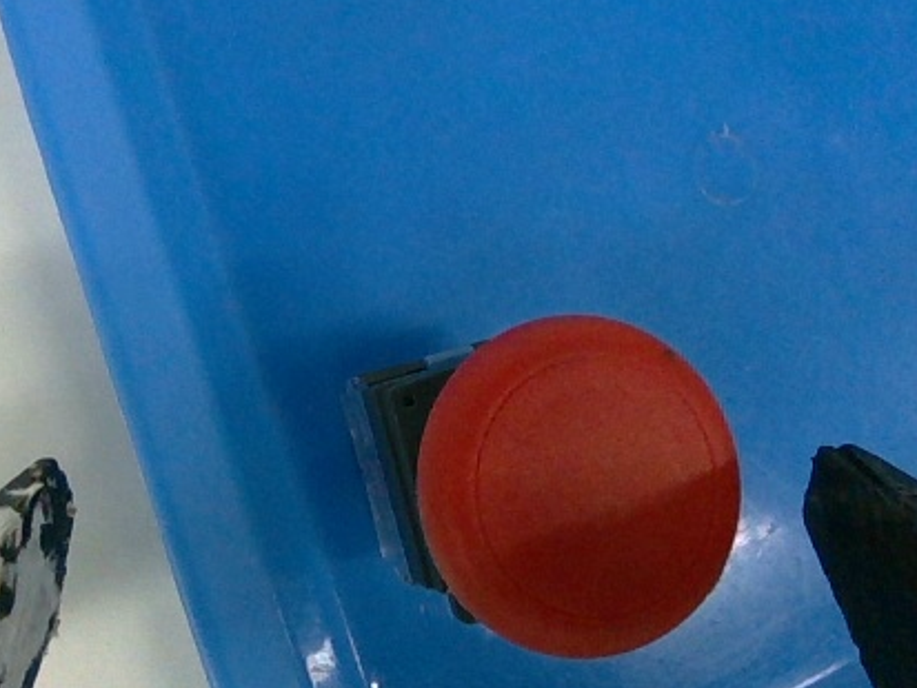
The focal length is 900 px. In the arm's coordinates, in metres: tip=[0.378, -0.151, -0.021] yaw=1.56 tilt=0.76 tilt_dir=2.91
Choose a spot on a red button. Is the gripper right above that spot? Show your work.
Red button: at (578, 482)
Going straight down, the gripper lands at: (449, 496)
Error right in the image ≈ 0.014 m
Error up in the image ≈ 0.001 m
Image right, in the arm's axes = (cos(yaw), sin(yaw)) = (cos(1.56), sin(1.56)) = (0.011, 1.000)
Image up, in the arm's axes = (-sin(yaw), cos(yaw)) = (-1.000, 0.011)
Move = error right × image right + error up × image up = 0.014 × (0.011, 1.000) + 0.001 × (-1.000, 0.011) = (-0.001, 0.014) m
New position = tip + move = (0.378, -0.151) + (-0.001, 0.014) = (0.377, -0.137) m
Length of the move = √((-0.001)² + 0.014²) = 0.014 m
Lined up (within 0.02 m)? 0.014 < 0.02, so yes
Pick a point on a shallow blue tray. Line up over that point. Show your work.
Shallow blue tray: at (36, 67)
Going straight down, the gripper lands at: (449, 496)
Error right in the image ≈ -0.053 m
Error up in the image ≈ 0.066 m
Image right, in the arm's axes = (cos(yaw), sin(yaw)) = (cos(1.56), sin(1.56)) = (0.011, 1.000)
Image up, in the arm's axes = (-sin(yaw), cos(yaw)) = (-1.000, 0.011)
Move = error right × image right + error up × image up = -0.053 × (0.011, 1.000) + 0.066 × (-1.000, 0.011) = (-0.067, -0.052) m
New position = tip + move = (0.378, -0.151) + (-0.067, -0.052) = (0.311, -0.203) m
Length of the move = √((-0.067)² + (-0.052)²) = 0.085 m
Already lined up (within 0.02 m)? 0.085 ≥ 0.02, so no
